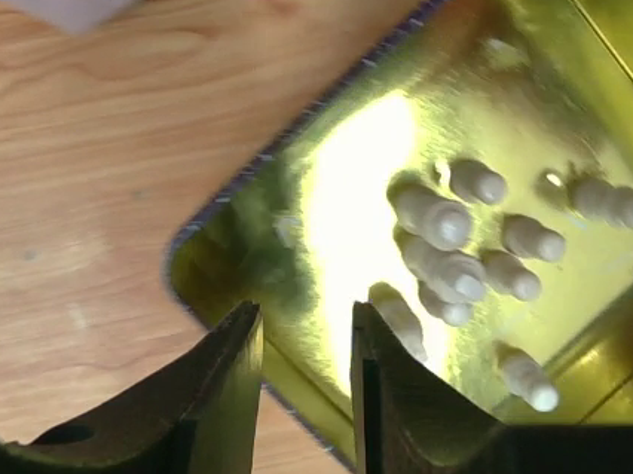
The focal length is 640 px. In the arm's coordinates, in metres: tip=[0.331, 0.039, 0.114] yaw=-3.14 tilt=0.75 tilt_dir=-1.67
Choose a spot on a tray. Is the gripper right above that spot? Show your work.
Tray: at (549, 76)
Where the gripper would land: (293, 256)
Error right in the picture ≈ 0.096 m
Error up in the picture ≈ 0.068 m
Picture right, in the arm's axes = (cos(yaw), sin(yaw)) = (cos(-3.14), sin(-3.14)) = (-1.000, -0.002)
Picture up, in the arm's axes = (-sin(yaw), cos(yaw)) = (0.002, -1.000)
Move = error right × picture right + error up × picture up = 0.096 × (-1.000, -0.002) + 0.068 × (0.002, -1.000) = (-0.096, -0.068) m
Goal = tip + move = (0.331, 0.039) + (-0.096, -0.068) = (0.235, -0.029) m
Length of the move = √((-0.096)² + (-0.068)²) = 0.118 m
Lined up (within 0.02 m)? 0.118 ≥ 0.02, so no
